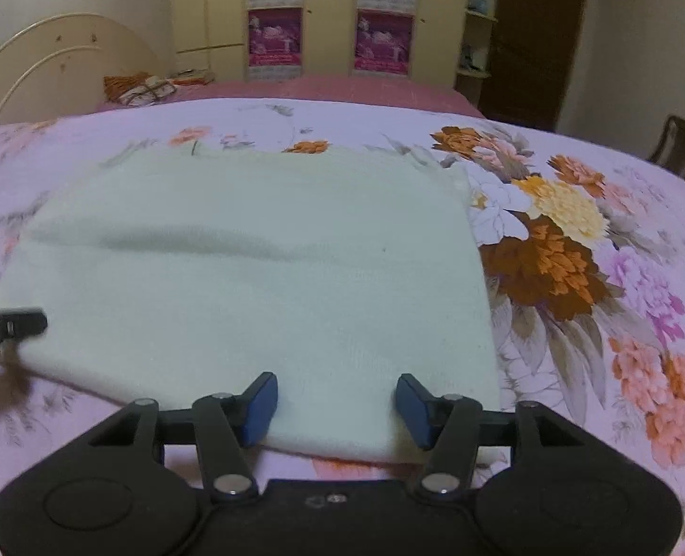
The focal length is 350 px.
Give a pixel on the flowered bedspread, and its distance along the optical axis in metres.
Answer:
(631, 272), 0.240 metres

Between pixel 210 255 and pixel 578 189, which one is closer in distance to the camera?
pixel 210 255

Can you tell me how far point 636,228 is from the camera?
0.969 feet

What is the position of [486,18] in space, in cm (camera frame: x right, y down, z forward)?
(109.6, -202.1, 199.9)

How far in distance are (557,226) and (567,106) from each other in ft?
10.951

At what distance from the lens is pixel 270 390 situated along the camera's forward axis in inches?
4.69

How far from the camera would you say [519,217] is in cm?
28.3

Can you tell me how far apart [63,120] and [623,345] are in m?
0.891

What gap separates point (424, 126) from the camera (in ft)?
1.417

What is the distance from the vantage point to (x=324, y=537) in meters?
0.042

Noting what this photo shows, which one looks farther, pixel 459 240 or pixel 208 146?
pixel 208 146

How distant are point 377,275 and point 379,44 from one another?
8.075 ft

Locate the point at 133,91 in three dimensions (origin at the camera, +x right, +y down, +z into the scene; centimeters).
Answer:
(-111.6, -103.0, 147.0)

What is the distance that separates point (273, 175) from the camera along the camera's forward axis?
0.284m

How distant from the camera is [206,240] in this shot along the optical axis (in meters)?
0.216

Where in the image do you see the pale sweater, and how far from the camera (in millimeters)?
(262, 272), 200 millimeters

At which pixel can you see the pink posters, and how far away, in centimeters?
[274, 39], 202.2 centimeters

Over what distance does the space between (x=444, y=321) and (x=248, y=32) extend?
261.1 cm

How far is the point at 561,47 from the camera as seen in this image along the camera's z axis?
7.061 ft

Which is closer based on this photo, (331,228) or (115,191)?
(331,228)
